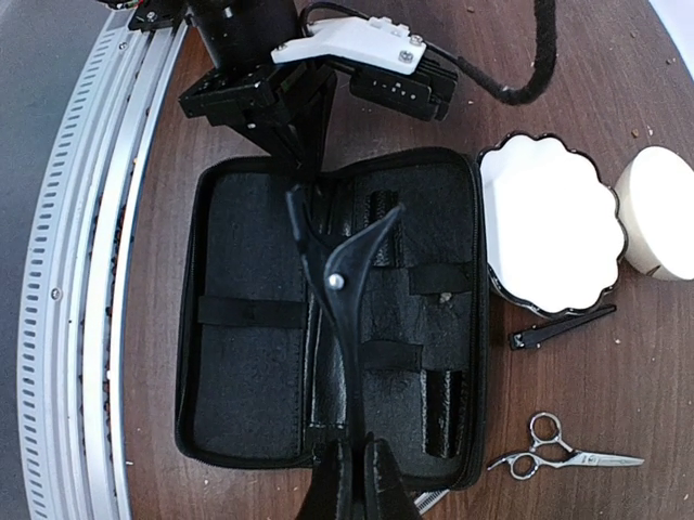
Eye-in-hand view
What's the depth of pixel column 449, row 395 in this frame? [millimetres] -> 200 millimetres
Work out how far pixel column 526, row 235 is from the camera's viewpoint. [millimetres] -> 231 millimetres
From where this photo was taken, how far away is pixel column 517, row 480? [millimetres] -> 231 millimetres
how far pixel column 517, row 480 from pixel column 185, row 472
[millimetres] -> 255 millimetres
Which of these is closer to the viewer: pixel column 412, row 85 or pixel column 592, row 126? -> Pixel column 412, row 85
Judging from the image, how far is pixel column 449, row 395 from pixel column 111, row 100? [millimetres] -> 400 millimetres
Please give distance of pixel column 592, row 126 from pixel column 412, row 85. [millimetres] -> 263 millimetres
